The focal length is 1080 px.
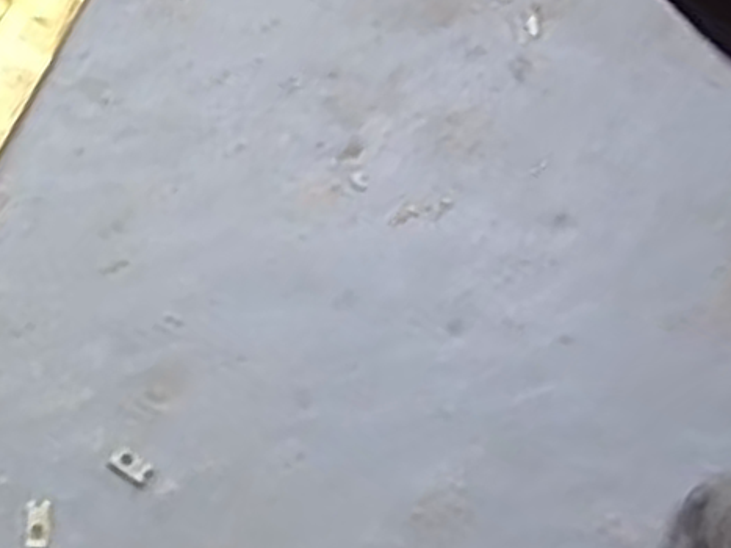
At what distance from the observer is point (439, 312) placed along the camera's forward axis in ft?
2.078

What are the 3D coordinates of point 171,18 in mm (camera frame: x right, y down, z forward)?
(-122, -162, 670)

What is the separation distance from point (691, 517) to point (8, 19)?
0.483 m

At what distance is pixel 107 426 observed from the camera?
57.9cm

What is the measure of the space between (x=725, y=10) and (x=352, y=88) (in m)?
0.486

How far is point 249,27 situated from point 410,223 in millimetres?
160

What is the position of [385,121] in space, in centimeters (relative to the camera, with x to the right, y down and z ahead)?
(1.2, -9.4, 66.9)

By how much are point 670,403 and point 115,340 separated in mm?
314

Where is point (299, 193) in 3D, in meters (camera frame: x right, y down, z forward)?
(-0.039, -0.048, 0.645)

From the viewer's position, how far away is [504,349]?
629mm

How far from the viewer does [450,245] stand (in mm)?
651

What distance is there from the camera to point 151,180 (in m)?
0.627

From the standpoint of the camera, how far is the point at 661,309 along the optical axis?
0.657m

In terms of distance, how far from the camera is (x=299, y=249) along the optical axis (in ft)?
2.074

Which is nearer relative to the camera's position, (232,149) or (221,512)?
(221,512)

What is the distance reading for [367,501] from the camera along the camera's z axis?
587 mm

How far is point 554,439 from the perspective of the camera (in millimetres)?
615

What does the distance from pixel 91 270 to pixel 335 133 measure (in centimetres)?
17.0

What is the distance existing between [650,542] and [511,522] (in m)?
0.075

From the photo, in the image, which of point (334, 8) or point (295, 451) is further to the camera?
point (334, 8)
